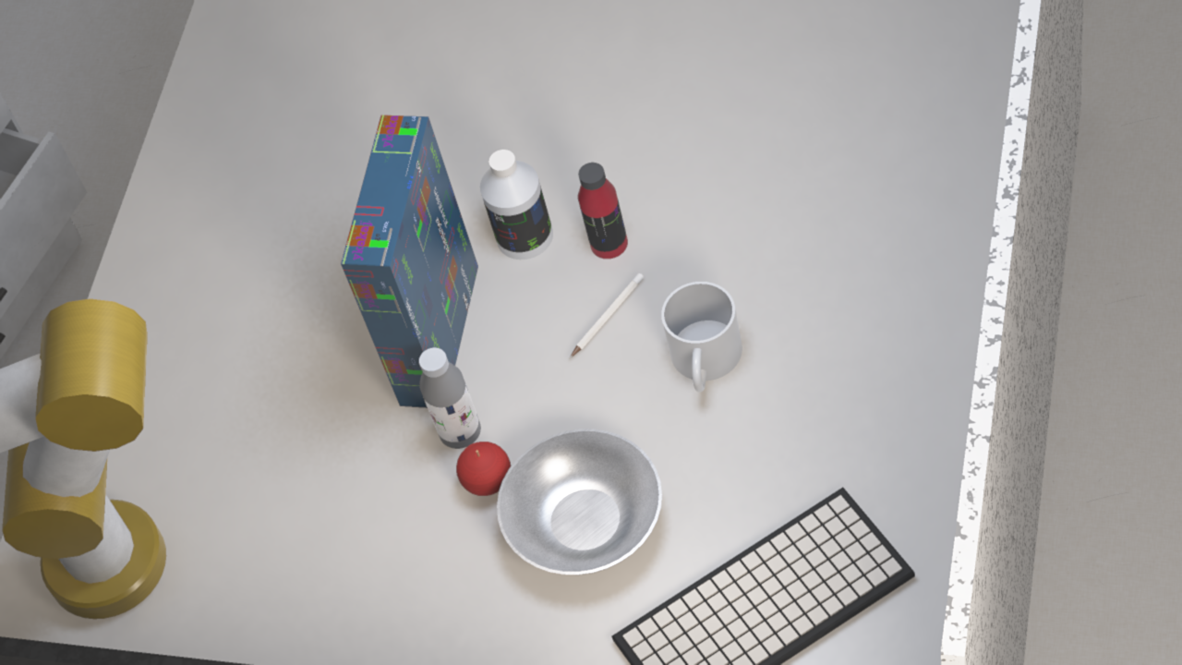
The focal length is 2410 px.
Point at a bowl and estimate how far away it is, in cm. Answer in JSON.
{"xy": [579, 501], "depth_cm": 265.9}
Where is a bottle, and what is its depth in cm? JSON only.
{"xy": [515, 207], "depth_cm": 277.6}
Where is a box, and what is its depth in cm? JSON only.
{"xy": [409, 254], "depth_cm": 258.9}
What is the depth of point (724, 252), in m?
2.821
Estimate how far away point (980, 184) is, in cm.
281.9
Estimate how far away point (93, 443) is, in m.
2.396
